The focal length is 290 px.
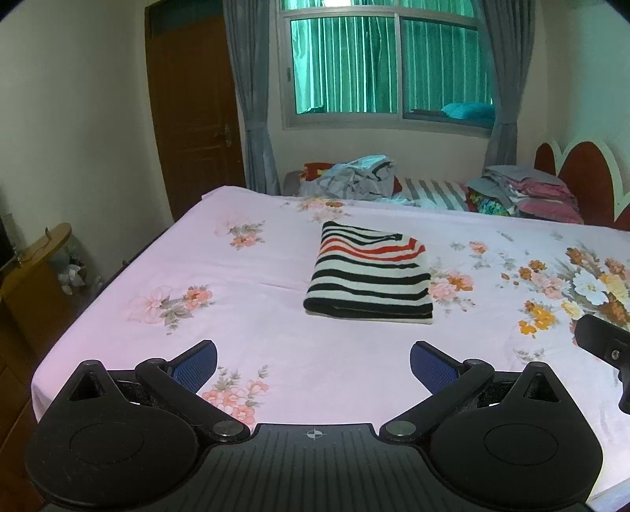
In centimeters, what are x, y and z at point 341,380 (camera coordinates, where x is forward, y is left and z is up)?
(39.7, -3.3, -14.9)

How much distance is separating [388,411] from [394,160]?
6.683 feet

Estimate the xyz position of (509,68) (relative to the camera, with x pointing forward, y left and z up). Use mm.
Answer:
(1405, -1401, 1504)

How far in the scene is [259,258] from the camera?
65.5 cm

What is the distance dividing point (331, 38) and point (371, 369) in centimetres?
230.7

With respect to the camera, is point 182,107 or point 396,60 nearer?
point 396,60

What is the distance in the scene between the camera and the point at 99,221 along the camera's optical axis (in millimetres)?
1771

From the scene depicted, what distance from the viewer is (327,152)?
2.091 metres

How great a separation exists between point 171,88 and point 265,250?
220.9 cm

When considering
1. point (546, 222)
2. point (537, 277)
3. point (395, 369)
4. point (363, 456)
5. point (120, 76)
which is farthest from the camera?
point (120, 76)

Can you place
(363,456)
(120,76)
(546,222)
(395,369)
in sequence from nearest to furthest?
(363,456) < (395,369) < (546,222) < (120,76)

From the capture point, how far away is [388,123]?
1.939 m

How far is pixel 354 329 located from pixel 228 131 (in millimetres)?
2127

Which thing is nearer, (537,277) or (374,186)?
(537,277)

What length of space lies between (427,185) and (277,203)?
1438 mm

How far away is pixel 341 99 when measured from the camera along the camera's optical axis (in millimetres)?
1965

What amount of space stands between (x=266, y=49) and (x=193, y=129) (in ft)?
2.945

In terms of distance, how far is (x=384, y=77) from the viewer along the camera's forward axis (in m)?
1.823

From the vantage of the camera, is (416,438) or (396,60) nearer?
(416,438)

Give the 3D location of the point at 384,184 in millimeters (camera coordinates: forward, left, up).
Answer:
(1707, -406, 549)

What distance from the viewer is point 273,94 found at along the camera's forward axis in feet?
6.201

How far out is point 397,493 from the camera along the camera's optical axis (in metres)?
0.042

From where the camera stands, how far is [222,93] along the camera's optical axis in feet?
6.175
